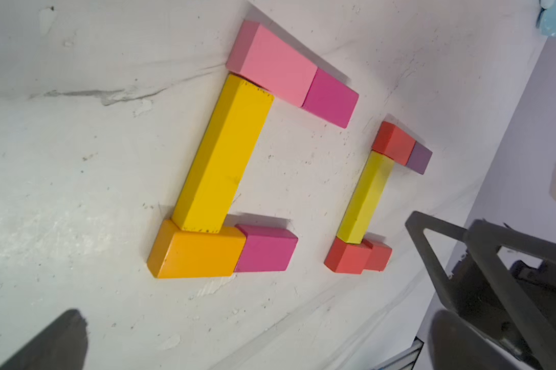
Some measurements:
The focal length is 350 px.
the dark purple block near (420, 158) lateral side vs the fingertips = Right.
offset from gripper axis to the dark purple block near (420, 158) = Right 18.4 cm and down 11.5 cm.
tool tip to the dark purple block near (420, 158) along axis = 28.1 cm.
